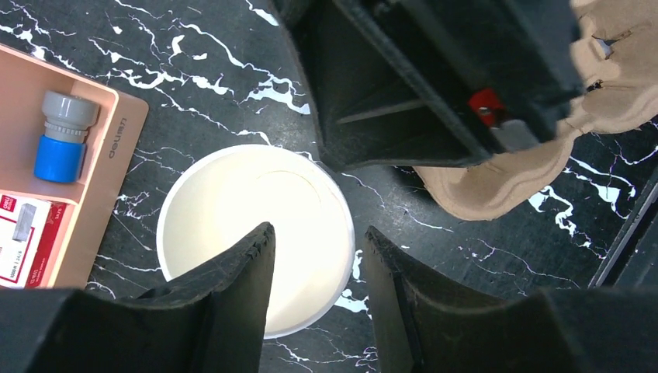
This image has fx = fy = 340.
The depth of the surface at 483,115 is 0.076 metres.
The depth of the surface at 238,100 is 0.268 metres.
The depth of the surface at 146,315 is 0.043 metres.
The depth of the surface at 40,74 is 0.227 metres.
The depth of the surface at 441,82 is 0.075 metres.
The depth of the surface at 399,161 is 0.117 metres.
